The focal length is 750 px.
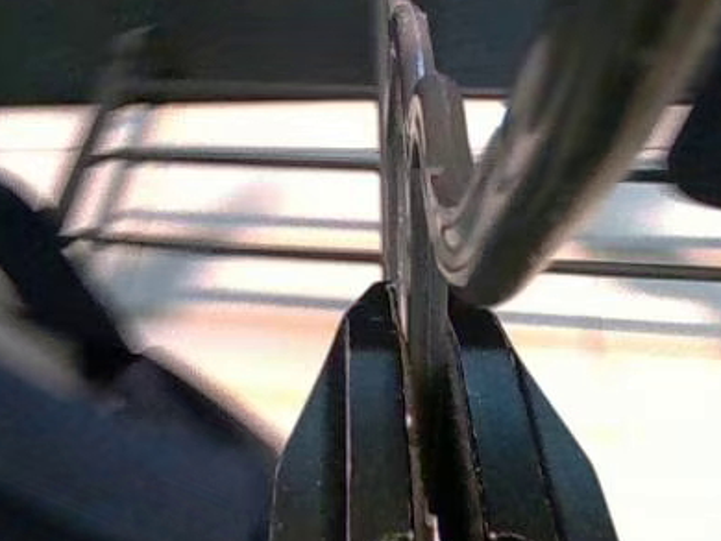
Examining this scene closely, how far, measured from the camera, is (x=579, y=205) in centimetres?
6.5

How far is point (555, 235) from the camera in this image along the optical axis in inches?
2.53

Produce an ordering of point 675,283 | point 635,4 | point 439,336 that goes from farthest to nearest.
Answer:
point 675,283
point 439,336
point 635,4

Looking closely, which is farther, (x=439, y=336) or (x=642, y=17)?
(x=439, y=336)

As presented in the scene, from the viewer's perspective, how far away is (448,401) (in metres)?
0.079

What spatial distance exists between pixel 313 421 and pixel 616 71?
43 mm

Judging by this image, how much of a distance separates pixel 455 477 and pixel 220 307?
0.798 metres

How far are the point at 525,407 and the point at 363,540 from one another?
0.022 m

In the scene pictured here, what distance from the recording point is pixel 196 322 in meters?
0.851

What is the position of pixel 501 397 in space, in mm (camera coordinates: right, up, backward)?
(14, -13, -77)

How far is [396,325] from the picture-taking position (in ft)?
0.292

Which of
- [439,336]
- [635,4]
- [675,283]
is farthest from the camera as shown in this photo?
[675,283]

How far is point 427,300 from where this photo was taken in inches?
3.41

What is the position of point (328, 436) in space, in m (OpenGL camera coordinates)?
(-0.003, -0.016, -0.074)

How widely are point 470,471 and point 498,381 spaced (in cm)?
1.0

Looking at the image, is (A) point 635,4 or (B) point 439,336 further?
(B) point 439,336

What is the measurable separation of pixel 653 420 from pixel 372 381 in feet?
2.568

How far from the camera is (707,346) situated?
2.682 ft

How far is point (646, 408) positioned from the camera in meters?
0.793

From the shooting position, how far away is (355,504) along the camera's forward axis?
0.068 m

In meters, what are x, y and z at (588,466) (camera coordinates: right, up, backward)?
(0.022, -0.019, -0.075)
